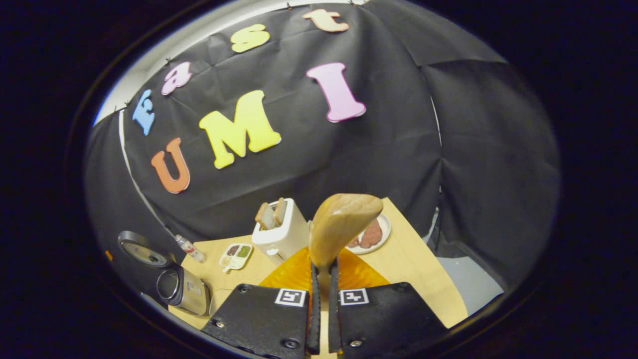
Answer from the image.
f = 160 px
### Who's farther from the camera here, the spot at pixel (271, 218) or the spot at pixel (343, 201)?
The spot at pixel (271, 218) is the more distant one.

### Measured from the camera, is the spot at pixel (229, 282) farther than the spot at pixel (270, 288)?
Yes

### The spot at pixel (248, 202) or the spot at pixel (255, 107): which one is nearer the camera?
Closer: the spot at pixel (255, 107)

